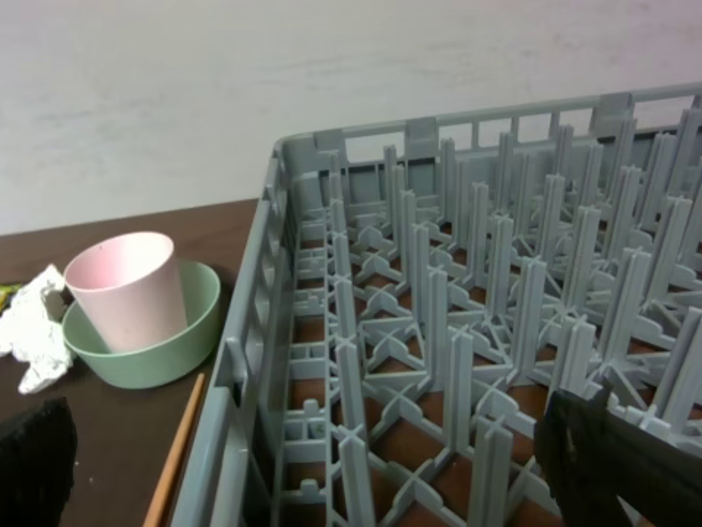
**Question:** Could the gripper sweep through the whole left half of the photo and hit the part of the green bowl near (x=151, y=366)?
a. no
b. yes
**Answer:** b.

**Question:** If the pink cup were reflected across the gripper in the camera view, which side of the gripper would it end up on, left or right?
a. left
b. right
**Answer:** b.

